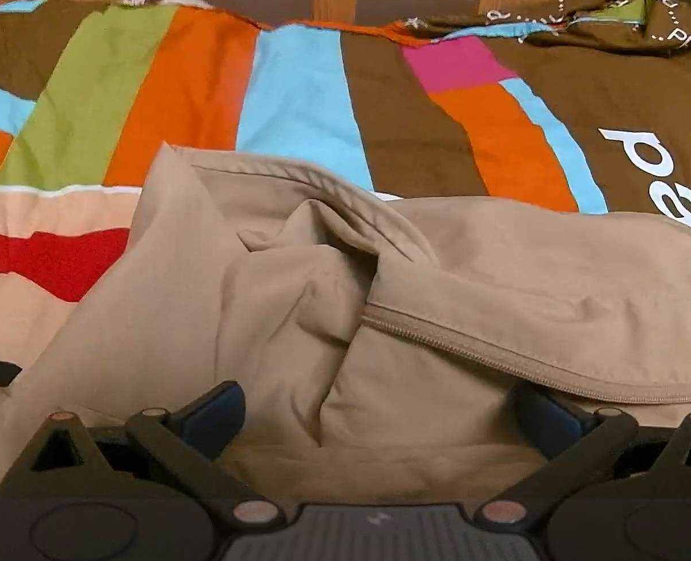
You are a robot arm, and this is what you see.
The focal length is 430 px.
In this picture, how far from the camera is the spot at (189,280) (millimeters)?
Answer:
It's about 158 mm away.
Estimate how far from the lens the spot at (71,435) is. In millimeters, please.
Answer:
The depth is 77 mm.
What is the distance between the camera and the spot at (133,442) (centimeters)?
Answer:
Estimated at 8.2 cm.
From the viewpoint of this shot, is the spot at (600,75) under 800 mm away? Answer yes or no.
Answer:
yes
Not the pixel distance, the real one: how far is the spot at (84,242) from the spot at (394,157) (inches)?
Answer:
The distance is about 7.5 in.
